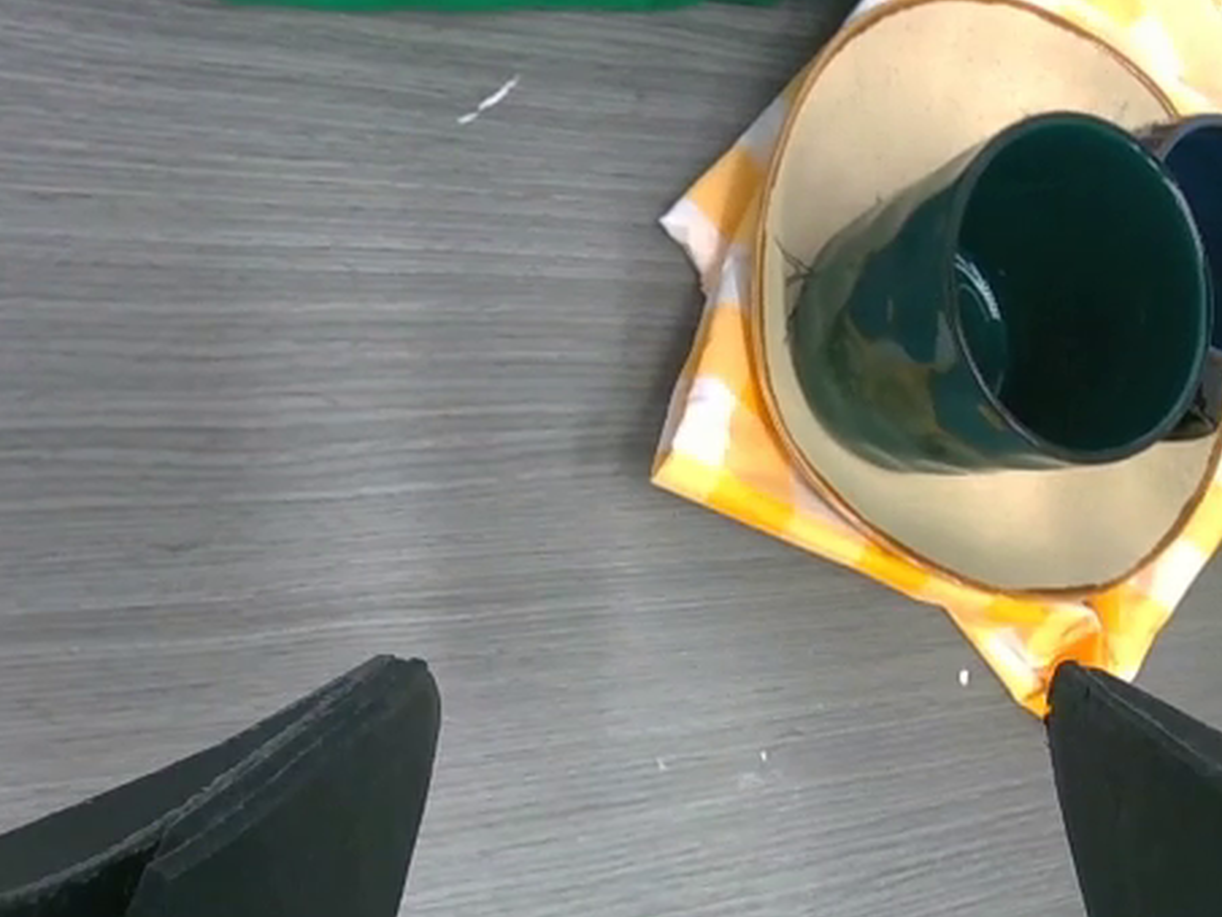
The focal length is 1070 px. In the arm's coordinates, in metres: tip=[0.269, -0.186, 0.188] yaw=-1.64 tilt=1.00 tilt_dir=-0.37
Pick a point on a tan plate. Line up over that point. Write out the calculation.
Tan plate: at (928, 74)
Spot straight below the gripper: (491, 647)
Offset right in the picture ~ 0.130 m
Offset up in the picture ~ 0.182 m
Picture right, in the arm's axes = (cos(yaw), sin(yaw)) = (cos(-1.64), sin(-1.64)) = (-0.069, -0.998)
Picture up, in the arm's axes = (-sin(yaw), cos(yaw)) = (0.998, -0.069)
Move = offset right * picture right + offset up * picture up = 0.130 * (-0.069, -0.998) + 0.182 * (0.998, -0.069) = (0.173, -0.142) m
Target = tip + move = (0.269, -0.186) + (0.173, -0.142) = (0.442, -0.328) m
Distance to move = sqrt(0.173**2 + (-0.142)**2) = 0.224 m
Lined up to begin with (within 0.02 m)? 0.224 >= 0.02, so no
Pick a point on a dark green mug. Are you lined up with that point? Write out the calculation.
Dark green mug: at (1012, 317)
Spot straight below the gripper: (491, 647)
Offset right in the picture ~ 0.159 m
Offset up in the picture ~ 0.105 m
Picture right, in the arm's axes = (cos(yaw), sin(yaw)) = (cos(-1.64), sin(-1.64)) = (-0.069, -0.998)
Picture up, in the arm's axes = (-sin(yaw), cos(yaw)) = (0.998, -0.069)
Move = offset right * picture right + offset up * picture up = 0.159 * (-0.069, -0.998) + 0.105 * (0.998, -0.069) = (0.094, -0.166) m
Target = tip + move = (0.269, -0.186) + (0.094, -0.166) = (0.363, -0.352) m
Distance to move = sqrt(0.094**2 + (-0.166)**2) = 0.191 m
Lined up (within 0.02 m)? 0.191 >= 0.02, so no
